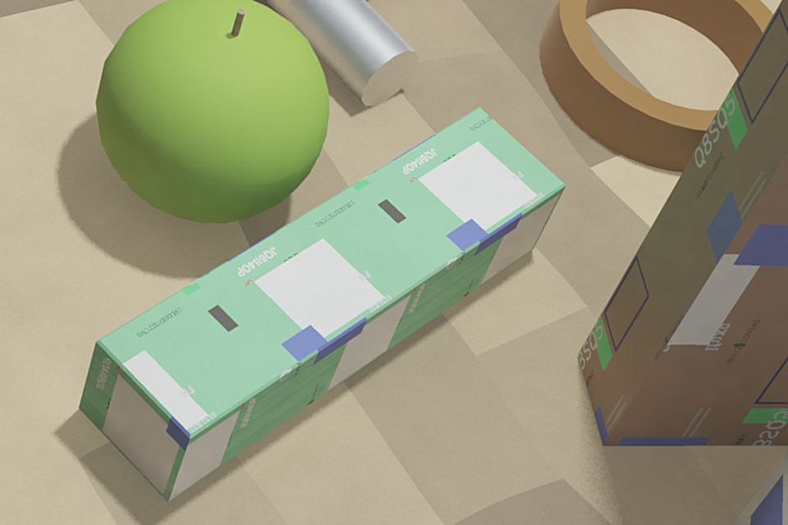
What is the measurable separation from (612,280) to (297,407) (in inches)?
5.49

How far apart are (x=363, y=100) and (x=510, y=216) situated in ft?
0.289

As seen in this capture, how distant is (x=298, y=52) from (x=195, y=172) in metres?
0.053

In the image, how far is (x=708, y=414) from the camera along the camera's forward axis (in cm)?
66.5

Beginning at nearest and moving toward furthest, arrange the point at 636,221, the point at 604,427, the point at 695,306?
1. the point at 695,306
2. the point at 604,427
3. the point at 636,221

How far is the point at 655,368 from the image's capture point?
0.636 m

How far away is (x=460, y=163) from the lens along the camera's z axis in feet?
2.235

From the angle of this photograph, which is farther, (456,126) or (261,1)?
(261,1)

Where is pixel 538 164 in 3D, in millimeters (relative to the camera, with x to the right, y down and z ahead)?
(49, -34, 691)

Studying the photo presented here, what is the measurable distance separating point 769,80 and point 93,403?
0.224 metres

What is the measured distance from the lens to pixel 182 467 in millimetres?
598

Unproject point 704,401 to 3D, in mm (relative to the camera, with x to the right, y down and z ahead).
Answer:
(102, 45, 657)

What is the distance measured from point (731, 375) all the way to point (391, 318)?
111mm

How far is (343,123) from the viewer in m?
0.730

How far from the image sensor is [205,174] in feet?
2.096

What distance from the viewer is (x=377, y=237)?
2.135 ft

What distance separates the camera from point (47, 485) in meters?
0.605

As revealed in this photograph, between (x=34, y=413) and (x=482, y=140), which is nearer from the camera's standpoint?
(x=34, y=413)

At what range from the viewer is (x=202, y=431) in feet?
1.928

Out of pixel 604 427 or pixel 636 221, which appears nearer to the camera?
pixel 604 427

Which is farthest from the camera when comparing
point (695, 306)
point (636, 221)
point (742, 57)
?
point (742, 57)

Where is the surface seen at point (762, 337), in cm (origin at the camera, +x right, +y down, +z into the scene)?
(11.6, 2.4, 63.2)

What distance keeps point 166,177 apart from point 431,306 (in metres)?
0.099
